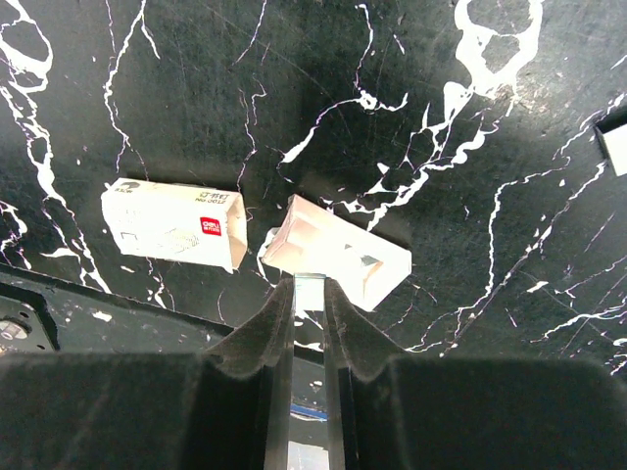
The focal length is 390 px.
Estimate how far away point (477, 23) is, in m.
0.106
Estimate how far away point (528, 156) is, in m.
0.128
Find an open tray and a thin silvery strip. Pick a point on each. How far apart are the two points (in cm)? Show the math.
Open tray: pixel (338, 250), depth ≈ 15.7 cm
Thin silvery strip: pixel (310, 293), depth ≈ 15.5 cm
Difference across the image ≈ 2.1 cm
Depth difference = 15.7 − 15.5 = 0.2 cm
Distance = √(difference across the image² + depth difference²) = √(2.1² + 0.2²) = 2.1 cm
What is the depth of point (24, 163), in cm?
17.1
